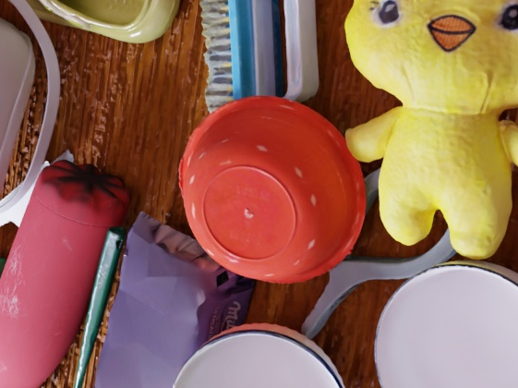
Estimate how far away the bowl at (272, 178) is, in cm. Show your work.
Endpoints: (179, 184), (365, 185)
True size ≈ 11.9 cm
Apparent size = √((365 - 179)² + (185 - 184)²) = 186 px
Focal length ≈ 850 px
Depth = focal length × true size / apparent size = 850 × 11.9 / 186 = 54.4 cm
